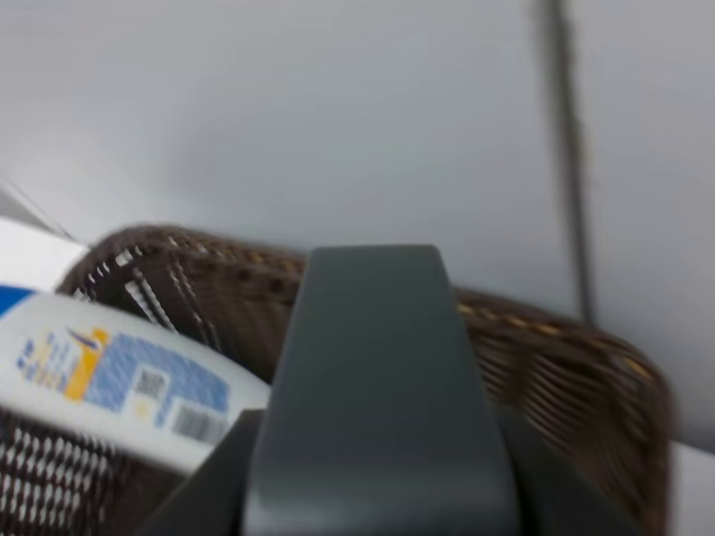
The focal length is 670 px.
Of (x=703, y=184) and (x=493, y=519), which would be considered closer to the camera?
(x=493, y=519)

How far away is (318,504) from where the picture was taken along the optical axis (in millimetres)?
82

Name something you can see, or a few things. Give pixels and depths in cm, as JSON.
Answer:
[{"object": "basket", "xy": [559, 369], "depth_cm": 34.7}, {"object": "pump bottle", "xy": [123, 377], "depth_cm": 38.5}]

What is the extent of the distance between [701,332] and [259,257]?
23.9cm

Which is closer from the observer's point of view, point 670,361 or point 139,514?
point 670,361

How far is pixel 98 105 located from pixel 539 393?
0.959 ft

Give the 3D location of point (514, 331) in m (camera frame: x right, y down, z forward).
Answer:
(0.081, 0.030, 0.344)

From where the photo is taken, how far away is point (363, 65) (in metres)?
0.268

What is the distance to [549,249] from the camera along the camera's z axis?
32.2cm

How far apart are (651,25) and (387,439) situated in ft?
0.569

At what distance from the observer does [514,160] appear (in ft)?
0.917

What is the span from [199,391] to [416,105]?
0.216m

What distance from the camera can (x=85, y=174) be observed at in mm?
474

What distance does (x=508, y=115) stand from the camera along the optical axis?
0.260m

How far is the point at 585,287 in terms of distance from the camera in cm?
33.7

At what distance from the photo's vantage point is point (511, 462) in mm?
94

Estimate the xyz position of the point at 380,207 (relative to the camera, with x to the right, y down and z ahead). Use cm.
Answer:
(1.3, -3.4, 35.1)

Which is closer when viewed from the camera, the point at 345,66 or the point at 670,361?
the point at 345,66
